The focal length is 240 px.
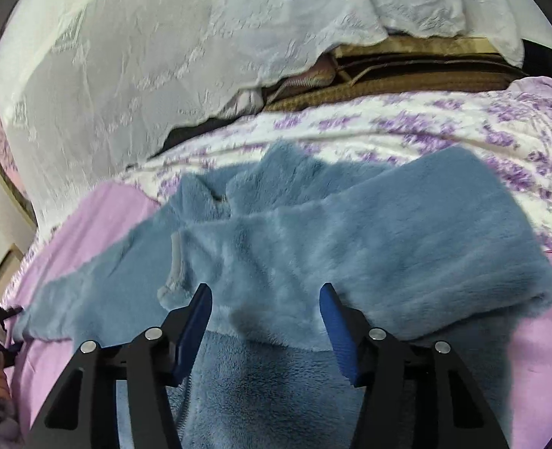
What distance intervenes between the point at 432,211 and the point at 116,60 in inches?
28.73

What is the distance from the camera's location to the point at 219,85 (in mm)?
457

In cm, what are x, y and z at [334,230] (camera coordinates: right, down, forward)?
(4.1, 0.4, 16.0)

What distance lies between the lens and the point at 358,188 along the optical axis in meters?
0.161

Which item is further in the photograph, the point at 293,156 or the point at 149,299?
the point at 293,156

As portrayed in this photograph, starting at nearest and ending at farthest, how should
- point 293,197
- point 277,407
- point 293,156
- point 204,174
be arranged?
point 277,407 < point 293,197 < point 293,156 < point 204,174

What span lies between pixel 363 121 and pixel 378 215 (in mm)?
153

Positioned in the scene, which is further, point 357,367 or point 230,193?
point 230,193

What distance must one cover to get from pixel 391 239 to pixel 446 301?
0.051 metres

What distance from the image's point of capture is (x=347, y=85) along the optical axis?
0.408 metres

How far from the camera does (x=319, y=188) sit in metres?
0.200

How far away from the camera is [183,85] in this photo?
46.7cm

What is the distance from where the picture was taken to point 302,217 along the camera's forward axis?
18.2cm

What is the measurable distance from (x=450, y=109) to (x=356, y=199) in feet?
0.691

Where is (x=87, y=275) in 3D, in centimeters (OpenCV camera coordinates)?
(-25.8, 6.9, 24.0)

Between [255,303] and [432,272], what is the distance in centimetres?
10.8

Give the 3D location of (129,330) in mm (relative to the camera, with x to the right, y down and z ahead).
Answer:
(-122, 88, 154)

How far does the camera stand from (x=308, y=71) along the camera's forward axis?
1.347ft

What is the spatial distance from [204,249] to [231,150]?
19.7 cm

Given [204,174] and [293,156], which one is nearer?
[293,156]

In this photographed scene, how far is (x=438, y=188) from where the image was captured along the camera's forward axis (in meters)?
0.128

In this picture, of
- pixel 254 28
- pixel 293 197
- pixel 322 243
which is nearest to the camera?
pixel 322 243

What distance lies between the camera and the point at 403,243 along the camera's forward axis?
0.122 metres
